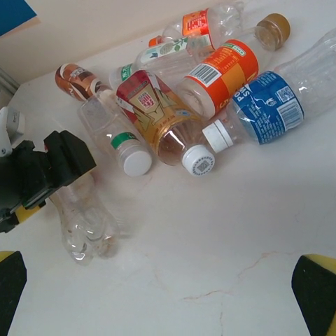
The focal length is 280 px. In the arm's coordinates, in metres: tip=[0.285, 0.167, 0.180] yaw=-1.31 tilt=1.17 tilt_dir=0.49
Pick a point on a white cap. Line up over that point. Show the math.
White cap: pixel (137, 163)
Going straight down, the gripper lands at: (260, 326)
Error right in the image ≈ -0.100 m
Error up in the image ≈ 0.175 m
Image right, in the arm's axes = (cos(yaw), sin(yaw)) = (cos(-1.31), sin(-1.31)) = (0.258, -0.966)
Image up, in the arm's axes = (-sin(yaw), cos(yaw)) = (0.966, 0.258)
Move = error right × image right + error up × image up = -0.100 × (0.258, -0.966) + 0.175 × (0.966, 0.258) = (0.143, 0.142) m
Goal = tip + move = (0.285, 0.167) + (0.143, 0.142) = (0.428, 0.309) m
Distance to move = √(0.143² + 0.142²) = 0.202 m
Lined up already (within 0.02 m)? 0.202 ≥ 0.02, so no
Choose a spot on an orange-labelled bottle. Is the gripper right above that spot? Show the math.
Orange-labelled bottle: pixel (226, 69)
Going straight down, the gripper lands at: (260, 326)
Error right in the image ≈ 0.028 m (measured parallel to the ground, though from here the point appears left of the landing spot)
Error up in the image ≈ 0.246 m
Image right, in the arm's axes = (cos(yaw), sin(yaw)) = (cos(-1.31), sin(-1.31)) = (0.258, -0.966)
Image up, in the arm's axes = (-sin(yaw), cos(yaw)) = (0.966, 0.258)
Move = error right × image right + error up × image up = 0.028 × (0.258, -0.966) + 0.246 × (0.966, 0.258) = (0.245, 0.036) m
Goal = tip + move = (0.285, 0.167) + (0.245, 0.036) = (0.530, 0.203) m
Distance to move = √(0.245² + 0.036²) = 0.248 m
Lined up (within 0.02 m)? 0.248 ≥ 0.02, so no
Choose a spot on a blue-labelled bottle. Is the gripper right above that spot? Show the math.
Blue-labelled bottle: pixel (276, 90)
Going straight down, the gripper lands at: (260, 326)
Error right in the image ≈ 0.067 m
Error up in the image ≈ 0.180 m
Image right, in the arm's axes = (cos(yaw), sin(yaw)) = (cos(-1.31), sin(-1.31)) = (0.258, -0.966)
Image up, in the arm's axes = (-sin(yaw), cos(yaw)) = (0.966, 0.258)
Move = error right × image right + error up × image up = 0.067 × (0.258, -0.966) + 0.180 × (0.966, 0.258) = (0.191, -0.018) m
Goal = tip + move = (0.285, 0.167) + (0.191, -0.018) = (0.476, 0.149) m
Distance to move = √(0.191² + (-0.018)²) = 0.192 m
Lined up (within 0.02 m)? 0.192 ≥ 0.02, so no
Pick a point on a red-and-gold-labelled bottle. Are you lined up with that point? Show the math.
Red-and-gold-labelled bottle: pixel (156, 111)
Going straight down, the gripper lands at: (260, 326)
Error right in the image ≈ -0.056 m
Error up in the image ≈ 0.210 m
Image right, in the arm's axes = (cos(yaw), sin(yaw)) = (cos(-1.31), sin(-1.31)) = (0.258, -0.966)
Image up, in the arm's axes = (-sin(yaw), cos(yaw)) = (0.966, 0.258)
Move = error right × image right + error up × image up = -0.056 × (0.258, -0.966) + 0.210 × (0.966, 0.258) = (0.188, 0.108) m
Goal = tip + move = (0.285, 0.167) + (0.188, 0.108) = (0.473, 0.275) m
Distance to move = √(0.188² + 0.108²) = 0.217 m
Lined up (within 0.02 m)? 0.217 ≥ 0.02, so no
